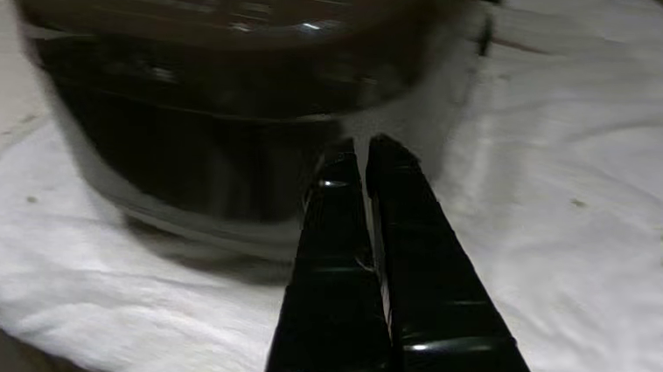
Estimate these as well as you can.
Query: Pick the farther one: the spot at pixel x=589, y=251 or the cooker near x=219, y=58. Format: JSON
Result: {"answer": "spot at pixel x=589, y=251"}
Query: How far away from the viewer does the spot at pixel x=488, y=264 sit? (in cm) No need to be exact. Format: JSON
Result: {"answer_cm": 37}
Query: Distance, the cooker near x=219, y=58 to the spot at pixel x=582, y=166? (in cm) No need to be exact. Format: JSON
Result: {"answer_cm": 32}
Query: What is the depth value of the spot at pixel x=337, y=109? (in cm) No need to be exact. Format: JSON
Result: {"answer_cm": 26}
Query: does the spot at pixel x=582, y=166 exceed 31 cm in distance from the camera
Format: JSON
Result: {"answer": true}
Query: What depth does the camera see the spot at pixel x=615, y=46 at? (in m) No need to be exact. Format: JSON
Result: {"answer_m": 0.54}
